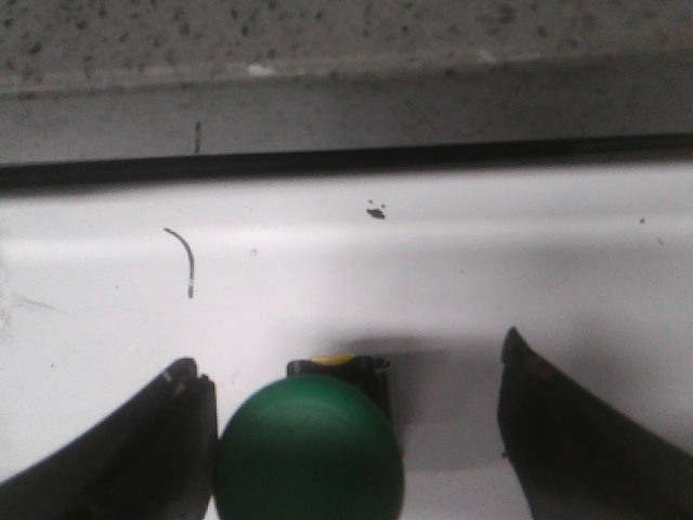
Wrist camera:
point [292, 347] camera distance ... 188 millimeters
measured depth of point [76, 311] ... 200 millimeters
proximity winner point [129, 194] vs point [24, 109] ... point [24, 109]
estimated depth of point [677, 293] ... 175 millimeters
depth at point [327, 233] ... 192 millimeters
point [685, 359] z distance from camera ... 171 millimeters
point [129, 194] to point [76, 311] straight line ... 48 millimeters
